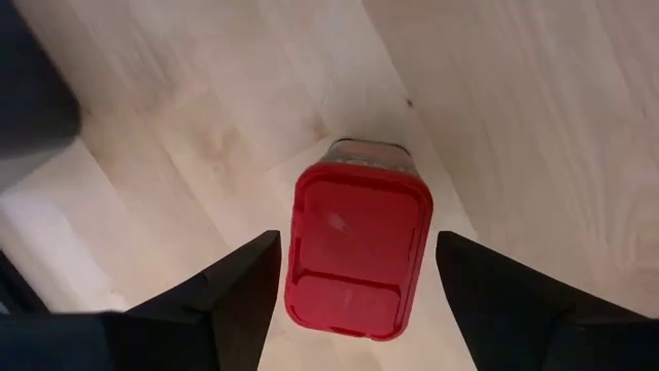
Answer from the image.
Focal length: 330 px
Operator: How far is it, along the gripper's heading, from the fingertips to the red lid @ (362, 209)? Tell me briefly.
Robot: 6 mm more.
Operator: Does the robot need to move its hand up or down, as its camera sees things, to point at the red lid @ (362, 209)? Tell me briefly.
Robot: Looks like up.
